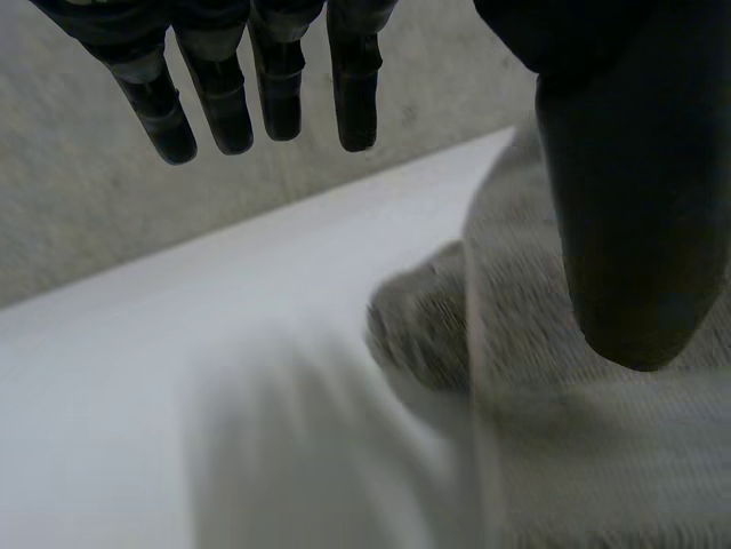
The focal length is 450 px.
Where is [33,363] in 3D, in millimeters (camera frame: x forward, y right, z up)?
(412, -309, -79)

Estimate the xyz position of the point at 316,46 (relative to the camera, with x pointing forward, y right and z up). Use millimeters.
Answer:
(604, -67, 314)

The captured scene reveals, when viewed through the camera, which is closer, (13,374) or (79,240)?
(13,374)

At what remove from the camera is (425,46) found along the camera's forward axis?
0.668 metres

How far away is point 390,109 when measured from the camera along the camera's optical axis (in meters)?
0.674

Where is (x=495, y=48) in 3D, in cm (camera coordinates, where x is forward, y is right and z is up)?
(72.0, 20.8, 37.1)

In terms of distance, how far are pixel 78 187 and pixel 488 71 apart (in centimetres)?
62.1

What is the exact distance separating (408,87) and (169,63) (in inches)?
13.11

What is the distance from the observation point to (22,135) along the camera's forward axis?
1.634ft

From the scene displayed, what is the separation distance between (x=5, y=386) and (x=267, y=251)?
0.274 meters

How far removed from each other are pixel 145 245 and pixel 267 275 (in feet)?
0.711

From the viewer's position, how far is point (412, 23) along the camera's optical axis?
0.650 metres

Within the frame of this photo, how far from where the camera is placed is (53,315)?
0.489 m

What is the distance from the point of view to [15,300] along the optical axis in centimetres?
54.0

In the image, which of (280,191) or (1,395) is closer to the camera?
(1,395)

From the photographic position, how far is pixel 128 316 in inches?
18.02

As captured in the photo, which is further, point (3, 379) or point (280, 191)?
point (280, 191)

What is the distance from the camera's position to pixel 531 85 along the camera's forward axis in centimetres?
77.1

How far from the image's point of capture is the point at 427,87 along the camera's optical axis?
690mm

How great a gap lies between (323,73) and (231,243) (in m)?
0.268

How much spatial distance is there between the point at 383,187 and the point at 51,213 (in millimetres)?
417
